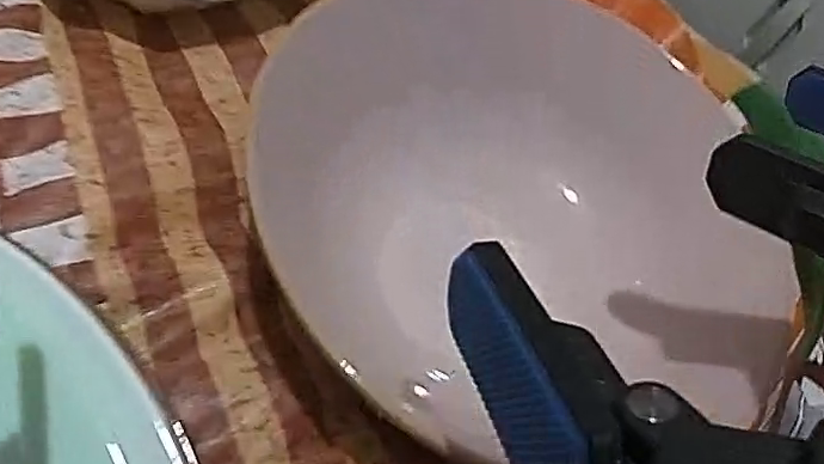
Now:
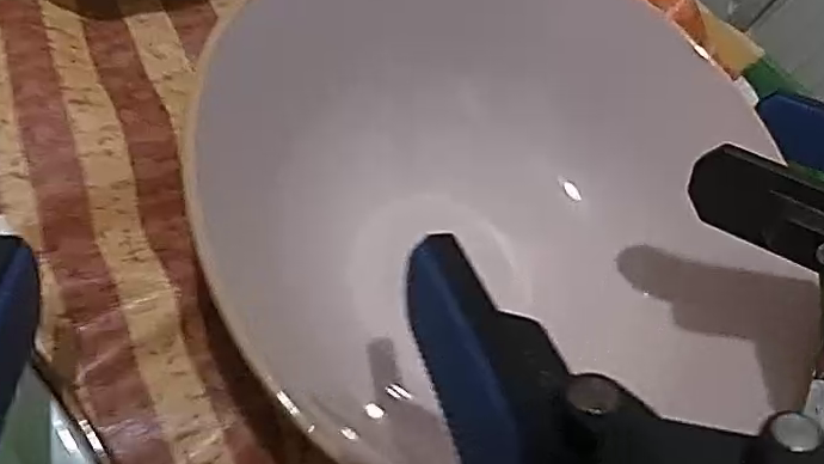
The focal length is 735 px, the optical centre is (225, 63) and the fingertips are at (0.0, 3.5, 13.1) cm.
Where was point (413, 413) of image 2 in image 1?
[457, 397]
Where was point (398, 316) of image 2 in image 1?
[441, 315]
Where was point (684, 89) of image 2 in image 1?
[683, 116]
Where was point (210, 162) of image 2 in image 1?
[267, 166]
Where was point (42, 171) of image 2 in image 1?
[115, 179]
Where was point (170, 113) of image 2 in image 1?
[225, 130]
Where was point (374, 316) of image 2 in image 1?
[409, 312]
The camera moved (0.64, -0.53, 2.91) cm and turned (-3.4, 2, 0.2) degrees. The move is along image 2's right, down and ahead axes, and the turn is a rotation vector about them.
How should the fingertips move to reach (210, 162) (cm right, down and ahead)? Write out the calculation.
Same point in image 1: (267, 166)
Lens distortion: small
Corrected for the turn = (267, 166) rotated by (3.4, -2, -0.2) degrees = (241, 122)
Shift in y = 122 − 162 = -40 px
Pixels from centre = 122 − 63 = 59 px
Depth = (focal length × move down − pixels from centre × move ahead) ÷ shift = (735 × (-0.53) − 59 × 2.91) ÷ (-40) = (-389.55 − 171.69) ÷ (-40) = -561.24 ÷ (-40) = 14.0 cm
Right of the camera = (x − centre x) × depth ÷ focal length = (210 − 225) × 14.0 ÷ 735 = -0.3 cm
Down from the camera = (y − centre y) × depth ÷ focal length = (162 − 63) × 14.0 ÷ 735 = 1.9 cm
Offset = (right, down, depth) − fingertips = (-0.3, 1.9, 14.0) − (0.0, 3.5, 13.1) = (-0.3, -1.6, 0.9) cm
Would closing now pinch that exact spot? maybe
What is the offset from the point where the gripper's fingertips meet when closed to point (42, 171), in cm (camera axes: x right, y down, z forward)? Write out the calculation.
Same point in image 1: (115, 179)
Lens distortion: too large to triangulate
Depth by eye ≈ 16.6 cm
Right of the camera = (x − centre x) × depth ÷ focal length = (42 − 225) × 16.6 ÷ 735 = -4.1 cm
Down from the camera = (y − centre y) × depth ÷ focal length = (171 − 63) × 16.6 ÷ 735 = 2.4 cm
Offset = (right, down, depth) − fingertips = (-4.1, 2.4, 16.6) − (0.0, 3.5, 13.1) = (-4.1, -1.1, 3.5) cm
Would closing now pinch that exact spot? no
